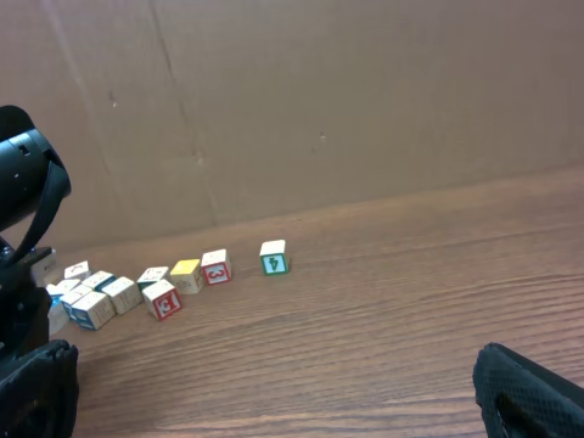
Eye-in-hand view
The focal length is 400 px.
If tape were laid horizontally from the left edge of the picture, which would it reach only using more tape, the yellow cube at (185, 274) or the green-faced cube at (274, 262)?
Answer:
The green-faced cube
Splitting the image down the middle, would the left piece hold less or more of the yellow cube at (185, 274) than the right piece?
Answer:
More
